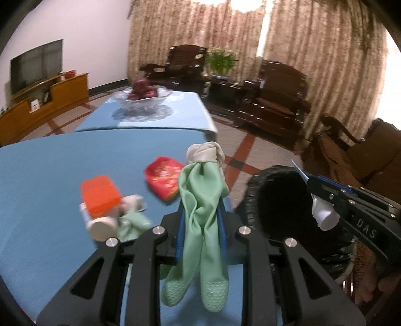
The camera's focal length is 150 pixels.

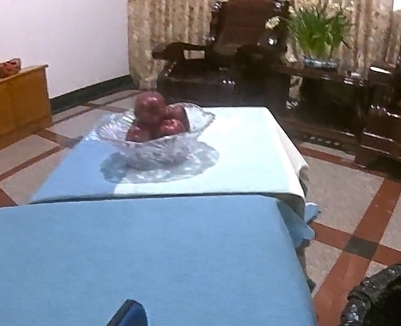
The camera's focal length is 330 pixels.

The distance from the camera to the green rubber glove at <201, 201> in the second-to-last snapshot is 3.9 in.
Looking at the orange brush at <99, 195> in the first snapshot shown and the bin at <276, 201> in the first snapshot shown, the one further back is the bin.
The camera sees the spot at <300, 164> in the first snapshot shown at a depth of 56.0 in.
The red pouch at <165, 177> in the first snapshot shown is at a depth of 12.0 in.
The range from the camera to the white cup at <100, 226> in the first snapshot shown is 7.0 in.
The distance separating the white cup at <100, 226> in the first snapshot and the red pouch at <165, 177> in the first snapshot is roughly 6.4 in.
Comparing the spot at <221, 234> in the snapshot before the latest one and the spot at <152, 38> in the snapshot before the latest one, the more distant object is the spot at <152, 38> in the snapshot before the latest one.
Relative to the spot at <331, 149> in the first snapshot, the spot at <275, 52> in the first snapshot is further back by 27.3 in.
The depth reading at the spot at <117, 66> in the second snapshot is 156.5 in.
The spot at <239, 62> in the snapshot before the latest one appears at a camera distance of 79.6 in.
